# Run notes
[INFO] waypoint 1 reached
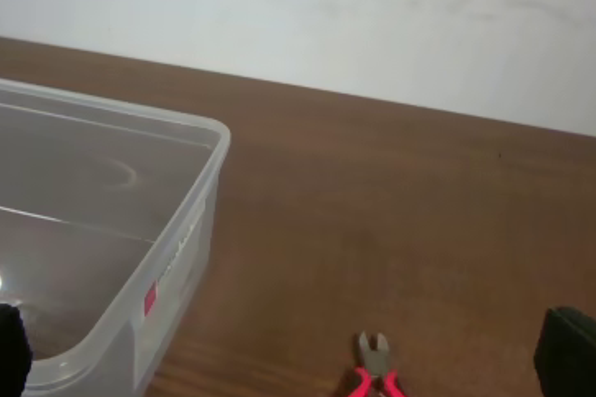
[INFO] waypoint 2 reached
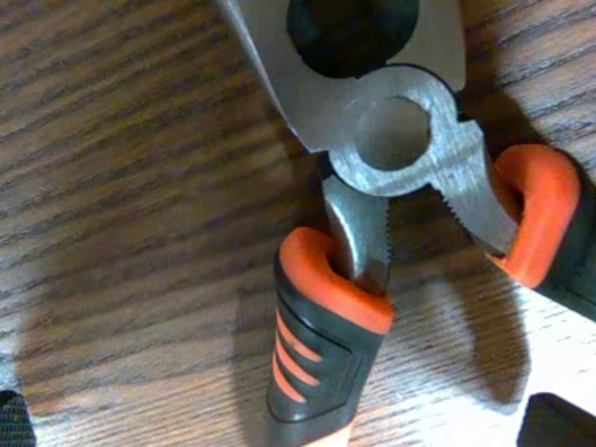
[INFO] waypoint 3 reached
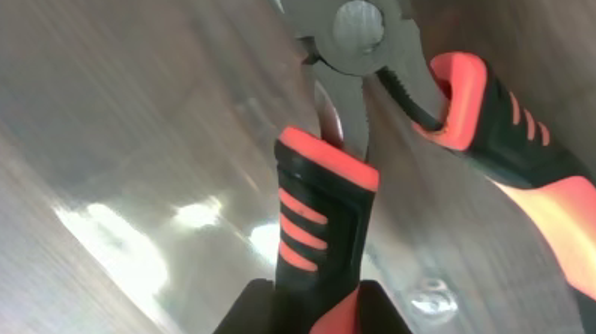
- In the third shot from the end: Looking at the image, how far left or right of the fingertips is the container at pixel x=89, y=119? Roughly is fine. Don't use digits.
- five inches left
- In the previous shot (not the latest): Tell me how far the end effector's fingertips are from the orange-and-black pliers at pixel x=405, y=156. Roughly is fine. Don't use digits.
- two inches
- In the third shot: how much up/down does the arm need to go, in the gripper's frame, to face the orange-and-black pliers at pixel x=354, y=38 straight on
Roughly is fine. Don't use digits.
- two inches up
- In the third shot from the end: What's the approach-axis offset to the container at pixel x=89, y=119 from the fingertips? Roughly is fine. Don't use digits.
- nine inches
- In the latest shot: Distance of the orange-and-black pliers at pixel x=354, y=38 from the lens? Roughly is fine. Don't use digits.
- three inches
